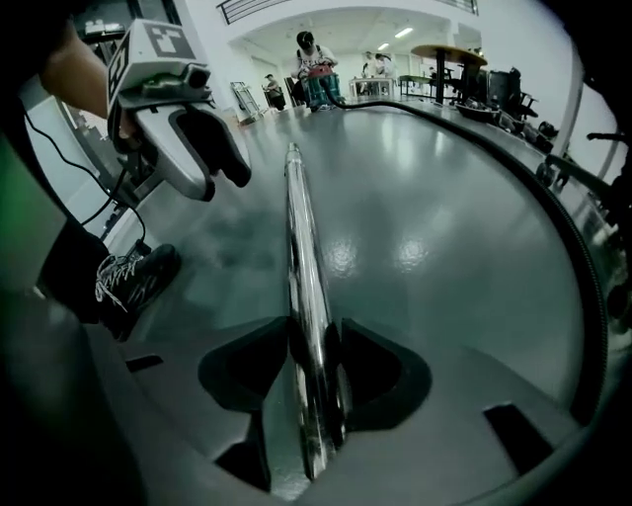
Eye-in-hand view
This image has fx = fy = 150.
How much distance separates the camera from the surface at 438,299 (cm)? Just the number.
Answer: 12.4
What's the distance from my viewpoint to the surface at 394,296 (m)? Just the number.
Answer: 0.140
